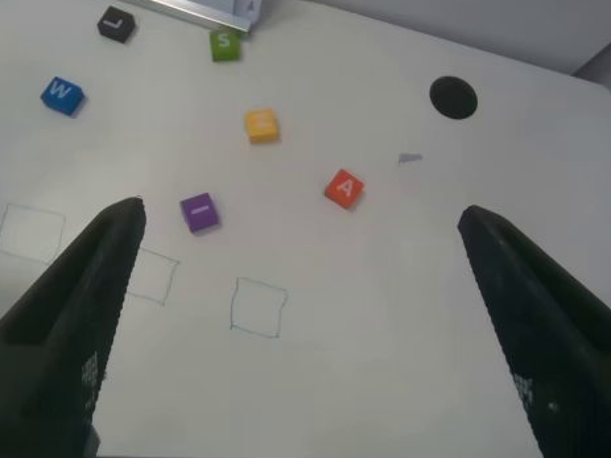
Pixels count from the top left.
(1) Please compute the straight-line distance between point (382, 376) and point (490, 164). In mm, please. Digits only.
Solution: 270
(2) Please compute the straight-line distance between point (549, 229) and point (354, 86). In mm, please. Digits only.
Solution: 269
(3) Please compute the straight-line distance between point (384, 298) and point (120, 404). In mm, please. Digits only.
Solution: 264
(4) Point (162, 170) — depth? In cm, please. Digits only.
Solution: 42.9
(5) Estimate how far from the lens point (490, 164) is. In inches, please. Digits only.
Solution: 19.9
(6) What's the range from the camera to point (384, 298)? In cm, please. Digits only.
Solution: 43.3
